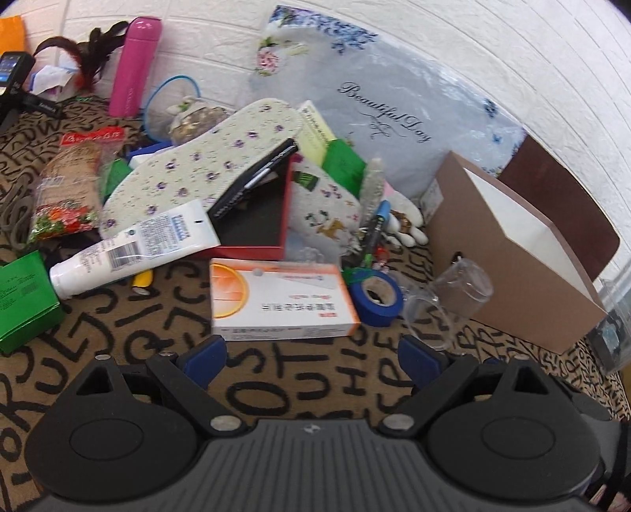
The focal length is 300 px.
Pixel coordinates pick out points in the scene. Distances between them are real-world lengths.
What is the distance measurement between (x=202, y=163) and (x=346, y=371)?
0.686 feet

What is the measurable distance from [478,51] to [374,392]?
20.94 inches

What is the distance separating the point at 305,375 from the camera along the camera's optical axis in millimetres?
200

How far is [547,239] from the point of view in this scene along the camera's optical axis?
46.0 cm

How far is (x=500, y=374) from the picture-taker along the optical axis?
0.252ft

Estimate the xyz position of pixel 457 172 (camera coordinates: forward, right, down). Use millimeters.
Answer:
(383, 218, -141)

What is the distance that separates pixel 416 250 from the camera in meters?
0.380

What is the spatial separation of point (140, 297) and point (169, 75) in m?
0.460

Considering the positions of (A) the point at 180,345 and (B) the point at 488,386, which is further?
(A) the point at 180,345

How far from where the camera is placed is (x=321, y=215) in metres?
0.267

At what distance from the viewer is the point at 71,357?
13.6 centimetres

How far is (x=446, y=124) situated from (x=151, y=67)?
1.792 ft

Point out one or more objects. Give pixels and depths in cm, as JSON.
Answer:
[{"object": "medicine box", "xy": [282, 301], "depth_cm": 21.6}]

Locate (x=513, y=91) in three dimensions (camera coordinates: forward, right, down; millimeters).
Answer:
(361, 364, -316)

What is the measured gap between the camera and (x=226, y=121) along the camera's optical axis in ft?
0.793

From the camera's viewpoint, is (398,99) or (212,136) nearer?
(212,136)

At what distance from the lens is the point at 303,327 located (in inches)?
8.29

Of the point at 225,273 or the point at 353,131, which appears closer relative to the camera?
the point at 225,273
